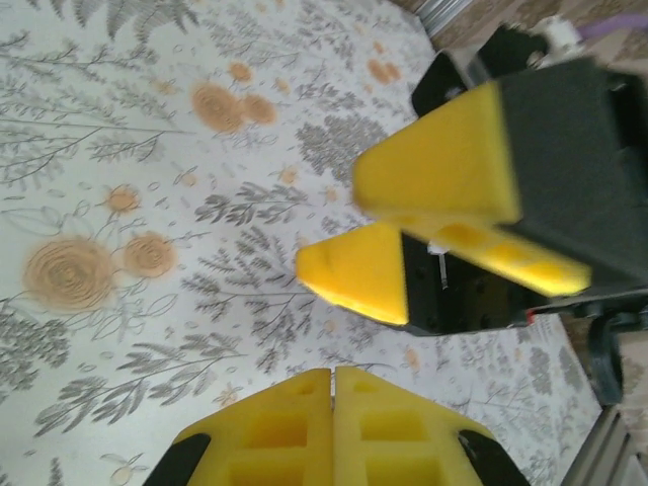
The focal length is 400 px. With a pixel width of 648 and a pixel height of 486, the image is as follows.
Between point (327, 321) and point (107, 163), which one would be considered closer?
point (107, 163)

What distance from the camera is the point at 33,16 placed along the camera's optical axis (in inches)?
9.78

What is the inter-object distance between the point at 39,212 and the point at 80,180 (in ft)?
0.096

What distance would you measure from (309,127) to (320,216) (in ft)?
0.320

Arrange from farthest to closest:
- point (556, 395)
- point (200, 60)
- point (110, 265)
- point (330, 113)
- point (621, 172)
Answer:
point (556, 395), point (330, 113), point (200, 60), point (110, 265), point (621, 172)

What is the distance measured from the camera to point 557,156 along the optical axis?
86mm

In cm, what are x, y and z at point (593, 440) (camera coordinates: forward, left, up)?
(51.0, -34.8, -25.8)

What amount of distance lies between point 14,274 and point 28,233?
2.3 cm

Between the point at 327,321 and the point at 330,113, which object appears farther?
the point at 330,113

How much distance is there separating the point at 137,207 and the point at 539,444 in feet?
1.519

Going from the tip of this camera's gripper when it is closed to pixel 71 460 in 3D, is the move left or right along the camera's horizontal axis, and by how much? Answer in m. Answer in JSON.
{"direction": "left", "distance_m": 0.119}

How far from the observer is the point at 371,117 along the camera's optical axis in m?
0.464

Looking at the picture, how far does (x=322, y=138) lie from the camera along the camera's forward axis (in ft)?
1.279

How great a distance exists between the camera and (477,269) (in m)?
0.177

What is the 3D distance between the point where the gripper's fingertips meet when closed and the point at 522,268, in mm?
54

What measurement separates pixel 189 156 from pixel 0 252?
0.129 m

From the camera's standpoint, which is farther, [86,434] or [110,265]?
[110,265]

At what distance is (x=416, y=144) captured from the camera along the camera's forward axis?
93 millimetres

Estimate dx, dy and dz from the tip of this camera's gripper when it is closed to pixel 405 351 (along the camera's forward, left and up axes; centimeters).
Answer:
(25.4, -6.7, -6.1)

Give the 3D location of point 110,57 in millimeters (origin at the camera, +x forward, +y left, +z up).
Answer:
(272, 151, 130)

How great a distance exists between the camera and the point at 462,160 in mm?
86

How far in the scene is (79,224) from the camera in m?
0.219

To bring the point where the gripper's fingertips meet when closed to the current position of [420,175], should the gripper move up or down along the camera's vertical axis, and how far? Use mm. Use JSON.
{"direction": "up", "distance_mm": 50}

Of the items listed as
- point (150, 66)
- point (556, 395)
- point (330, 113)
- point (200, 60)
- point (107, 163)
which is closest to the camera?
point (107, 163)

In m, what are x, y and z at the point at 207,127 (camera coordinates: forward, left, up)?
(0.303, 0.093, 0.090)

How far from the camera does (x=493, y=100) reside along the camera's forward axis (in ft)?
0.283

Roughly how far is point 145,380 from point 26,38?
21.9 centimetres
